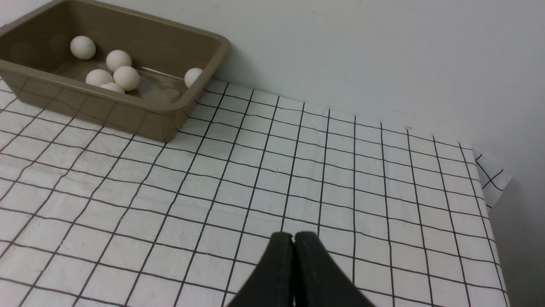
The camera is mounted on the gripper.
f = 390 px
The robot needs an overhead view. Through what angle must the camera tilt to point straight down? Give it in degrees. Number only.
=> 47
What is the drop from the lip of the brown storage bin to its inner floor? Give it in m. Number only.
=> 0.087
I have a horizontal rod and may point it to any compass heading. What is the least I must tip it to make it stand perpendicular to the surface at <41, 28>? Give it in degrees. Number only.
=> 9
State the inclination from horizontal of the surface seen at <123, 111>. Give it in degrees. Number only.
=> 73
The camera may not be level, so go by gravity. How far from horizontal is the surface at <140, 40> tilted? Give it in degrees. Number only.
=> 86
